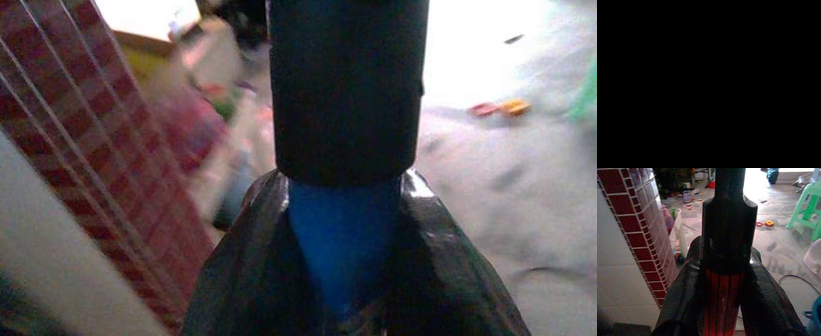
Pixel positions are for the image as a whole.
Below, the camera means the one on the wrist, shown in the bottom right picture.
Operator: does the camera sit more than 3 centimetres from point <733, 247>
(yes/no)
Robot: yes
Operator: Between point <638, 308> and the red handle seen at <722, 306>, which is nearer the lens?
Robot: the red handle seen at <722, 306>
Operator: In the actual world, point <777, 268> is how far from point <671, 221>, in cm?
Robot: approx. 78.1 centimetres
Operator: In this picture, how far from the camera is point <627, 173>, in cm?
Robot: approx. 31.5 centimetres
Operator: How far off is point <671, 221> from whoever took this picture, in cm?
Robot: approx. 79.2 centimetres
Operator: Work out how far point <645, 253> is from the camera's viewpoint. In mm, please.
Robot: approx. 431 millimetres
